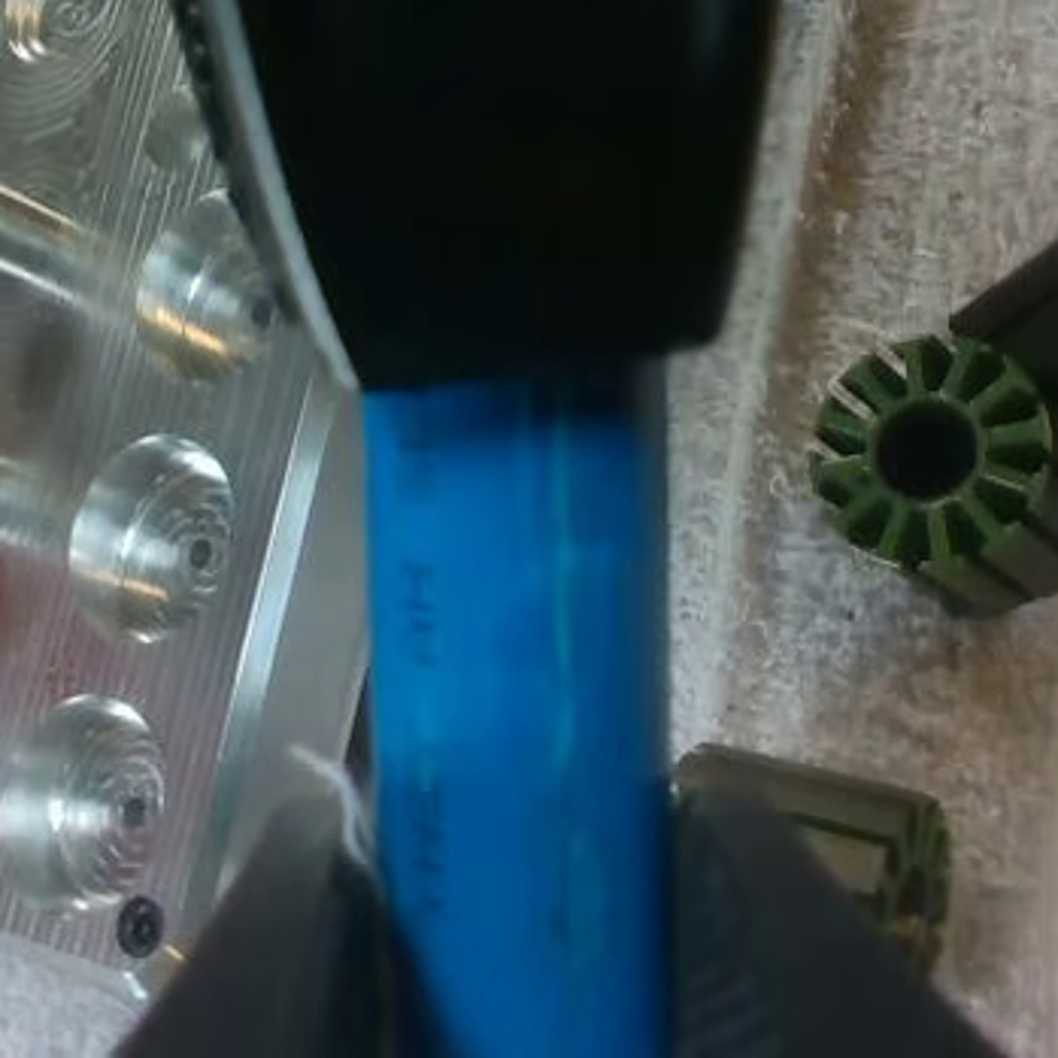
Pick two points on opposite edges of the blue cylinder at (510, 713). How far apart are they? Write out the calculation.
Physical span ~ 1.3 cm
Edge pixels: (373, 714), (664, 712)
Apparent span = sqrt((664 - 373)**2 + (714 - 712)**2) = 291 px
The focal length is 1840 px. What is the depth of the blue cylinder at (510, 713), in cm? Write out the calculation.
Distance = focal length * physical span / apparent span = 1840 * 1.3 / 291 = 8.2 cm
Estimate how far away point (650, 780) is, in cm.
8.3
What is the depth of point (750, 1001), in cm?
7.1
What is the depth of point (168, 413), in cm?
35.6
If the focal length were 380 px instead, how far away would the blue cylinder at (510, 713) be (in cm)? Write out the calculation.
Distance = focal length * physical span / apparent span = 380 * 1.3 / 291 = 1.7 cm
